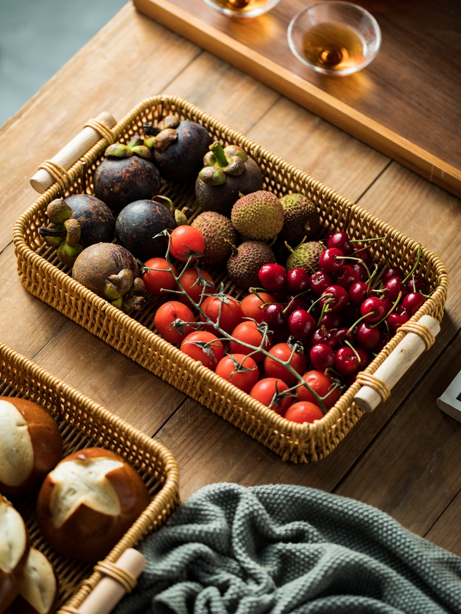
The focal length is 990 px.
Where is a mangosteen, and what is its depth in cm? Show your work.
Location: (126, 175)
Edges: (106, 204), (146, 147)
Size in the image = √((146 - 106)² + (204 - 147)²) = 70 px
Real size ≈ 6.2 cm
Distance = focal length × real size / size in the image = 990 × 6.2 / 70 = 87.7 cm
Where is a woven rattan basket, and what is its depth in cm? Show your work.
Location: (171, 357)
Edges: (29, 209), (383, 357)
Size in the image = √((383 - 29)² + (357 - 209)²) = 384 px
Real size ≈ 32.4 cm
Distance = focal length × real size / size in the image = 990 × 32.4 / 384 = 83.5 cm
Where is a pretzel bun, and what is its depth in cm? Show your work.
Location: (90, 503)
Edges: (54, 547), (124, 460)
Size in the image = √((124 - 54)² + (547 - 460)²) = 112 px
Real size ≈ 8.2 cm
Distance = focal length × real size / size in the image = 990 × 8.2 / 112 = 72.5 cm
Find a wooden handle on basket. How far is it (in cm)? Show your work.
Location: (396, 362)
Edges: (359, 406), (434, 318)
Size in the image = √((434 - 359)² + (406 - 318)²) = 116 px
Real size ≈ 9.1 cm
Distance = focal length × real size / size in the image = 990 × 9.1 / 116 = 77.7 cm
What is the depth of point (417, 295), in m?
0.816
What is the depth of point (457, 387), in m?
0.826
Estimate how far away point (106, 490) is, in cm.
72.0
